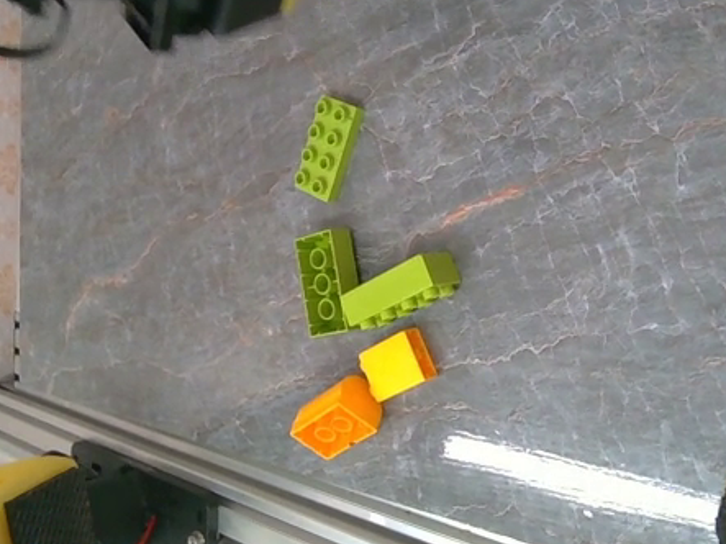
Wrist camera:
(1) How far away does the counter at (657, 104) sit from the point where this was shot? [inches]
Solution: 11.6 in from the camera.
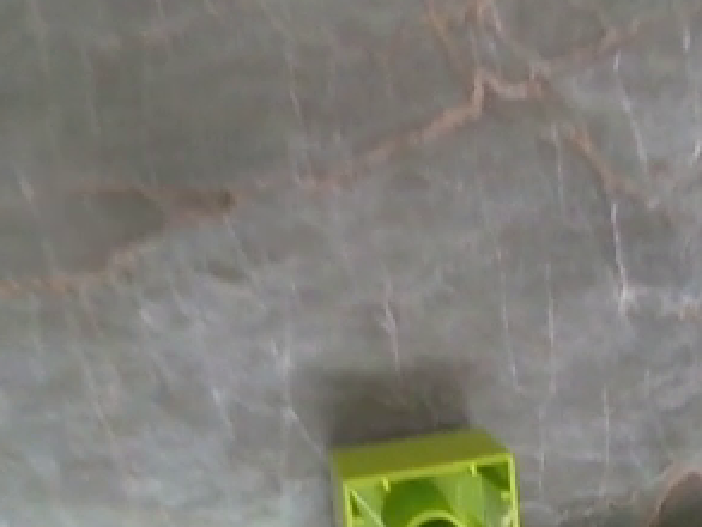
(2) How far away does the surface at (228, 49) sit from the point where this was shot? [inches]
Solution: 7.0 in from the camera.
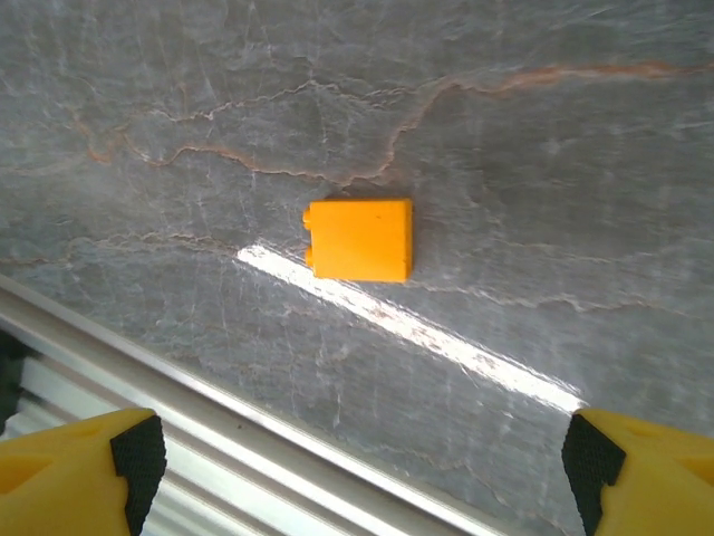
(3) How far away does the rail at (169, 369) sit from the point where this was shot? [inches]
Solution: 9.0 in from the camera.
